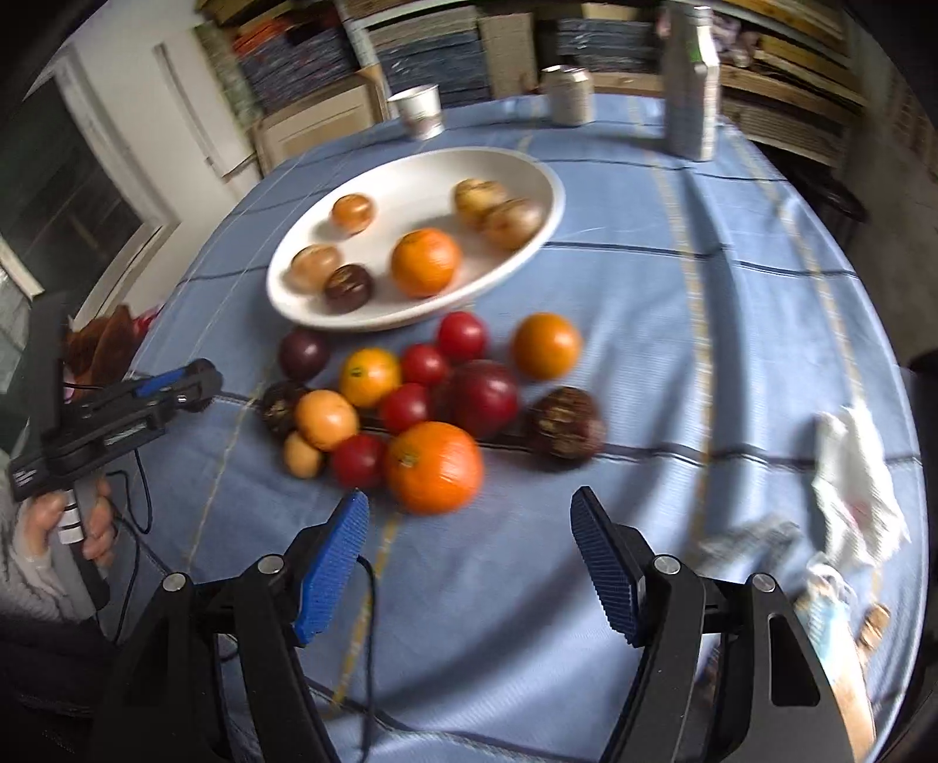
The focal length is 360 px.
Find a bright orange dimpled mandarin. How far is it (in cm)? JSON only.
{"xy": [545, 345], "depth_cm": 17.8}
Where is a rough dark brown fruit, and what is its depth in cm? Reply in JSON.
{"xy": [564, 427], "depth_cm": 16.3}
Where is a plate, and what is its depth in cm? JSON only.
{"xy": [411, 189], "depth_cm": 33.0}
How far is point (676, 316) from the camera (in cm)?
20.2
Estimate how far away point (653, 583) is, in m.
0.07
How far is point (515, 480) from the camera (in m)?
0.18
